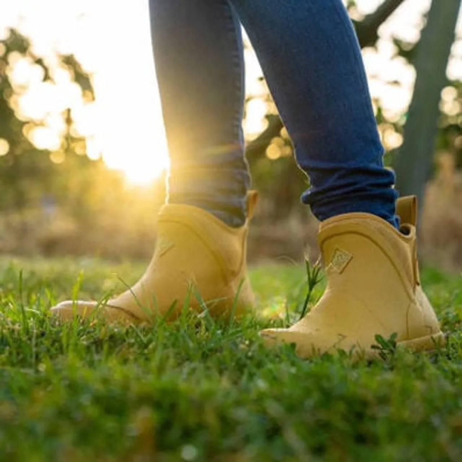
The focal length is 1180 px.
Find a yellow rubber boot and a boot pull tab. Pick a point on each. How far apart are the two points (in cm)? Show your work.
Yellow rubber boot: pixel (183, 270), depth: about 164.2 cm
Boot pull tab: pixel (407, 209), depth: about 156.9 cm
Gap across the image: about 31.3 cm
Depth gap = 164.2 - 156.9 = 7.3 cm
Total distance = sqrt(gap across the image^2 + depth gap^2) = sqrt(31.3^2 + 7.3^2) = 32.1 cm
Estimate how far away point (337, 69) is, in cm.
144.9
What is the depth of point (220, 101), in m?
1.677
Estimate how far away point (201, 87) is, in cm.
167.0
